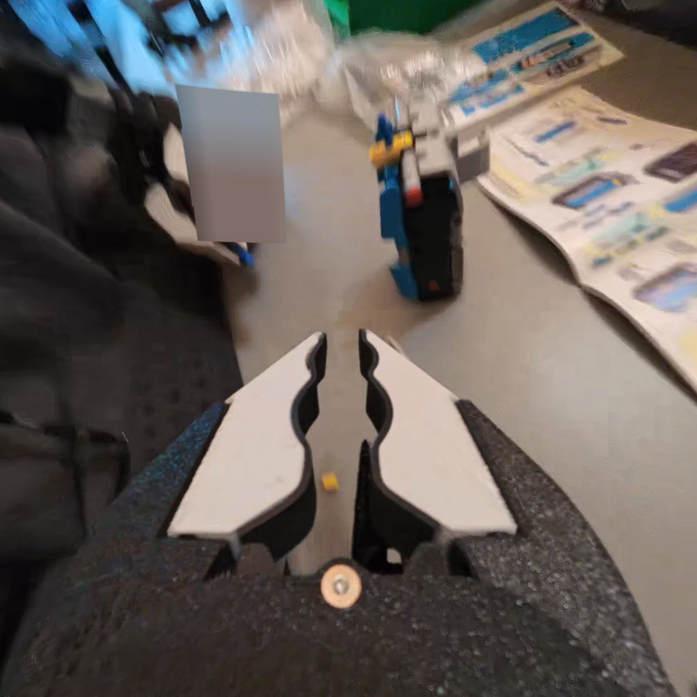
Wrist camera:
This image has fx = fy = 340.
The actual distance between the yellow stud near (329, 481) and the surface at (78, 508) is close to 0.220 meters.
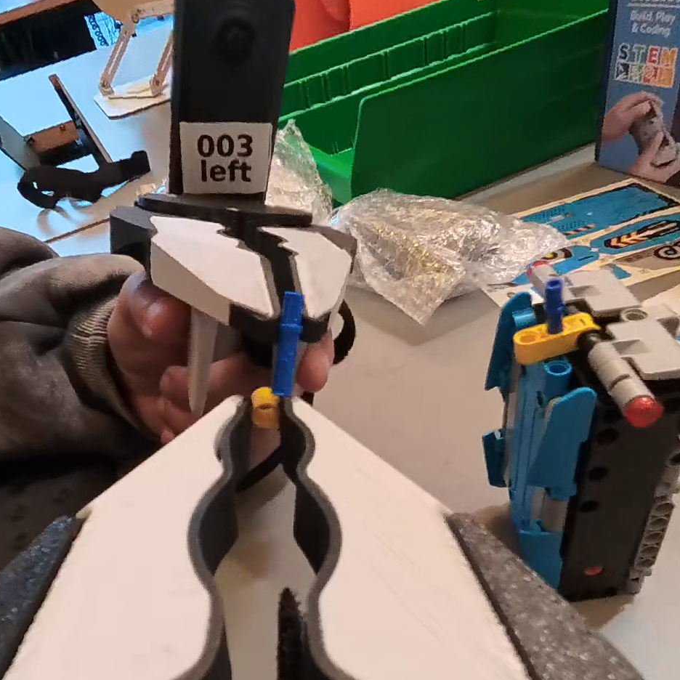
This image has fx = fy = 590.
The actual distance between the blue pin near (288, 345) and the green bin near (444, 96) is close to 0.404 meters.
